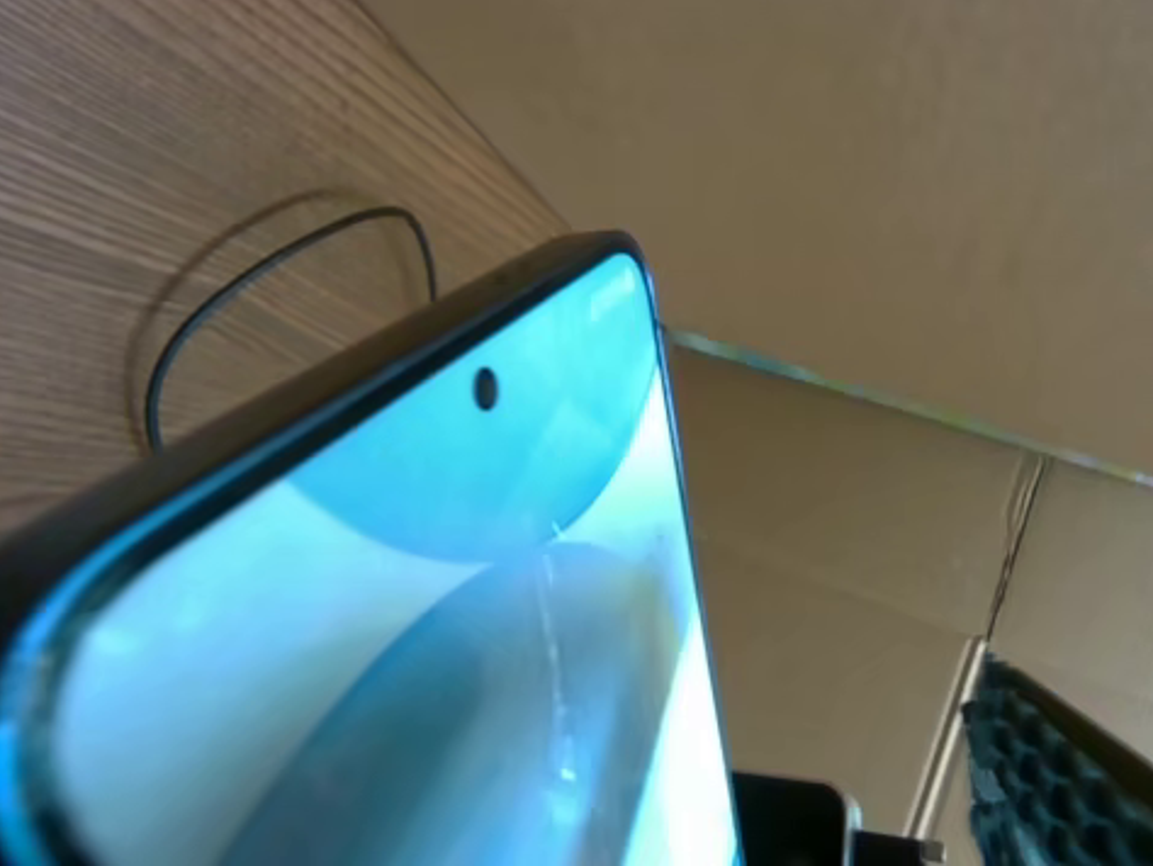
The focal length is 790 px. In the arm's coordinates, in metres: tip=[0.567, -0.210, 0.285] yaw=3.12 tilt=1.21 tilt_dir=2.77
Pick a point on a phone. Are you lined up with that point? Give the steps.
Phone: at (332, 650)
Spot straight below the gripper: (663, 709)
Error right in the image ≈ -0.026 m
Error up in the image ≈ 0.048 m
Image right, in the arm's axes = (cos(yaw), sin(yaw)) = (cos(3.12), sin(3.12)) = (-1.000, 0.022)
Image up, in the arm's axes = (-sin(yaw), cos(yaw)) = (-0.022, -1.000)
Move = error right · image right + error up · image up = -0.026 · (-1.000, 0.022) + 0.048 · (-0.022, -1.000) = (0.025, -0.049) m
Target = tip + move = (0.567, -0.210) + (0.025, -0.049) = (0.592, -0.259) m
Length of the move = √(0.025² + (-0.049)²) = 0.055 m
Lined up (within 0.02 m)? 0.055 ≥ 0.02, so no
